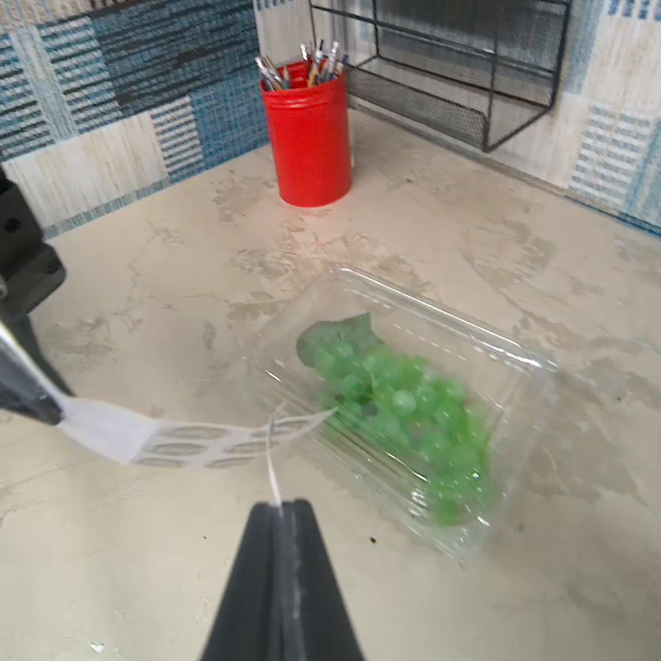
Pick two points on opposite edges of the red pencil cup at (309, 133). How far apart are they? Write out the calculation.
Real size: about 10.0 cm
Opposite edges: (270, 140), (346, 127)
Apparent size = sqrt((346 - 270)^2 + (140 - 127)^2) = 77 px
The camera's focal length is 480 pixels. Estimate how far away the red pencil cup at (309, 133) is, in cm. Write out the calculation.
Distance = focal length * real size / apparent size = 480 * 10.0 / 77 = 62.3 cm
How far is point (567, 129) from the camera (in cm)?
59.0
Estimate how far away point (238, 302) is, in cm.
54.1
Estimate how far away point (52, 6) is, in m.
0.621
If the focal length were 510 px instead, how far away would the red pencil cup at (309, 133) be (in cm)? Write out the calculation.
Distance = focal length * real size / apparent size = 510 * 10.0 / 77 = 66.2 cm
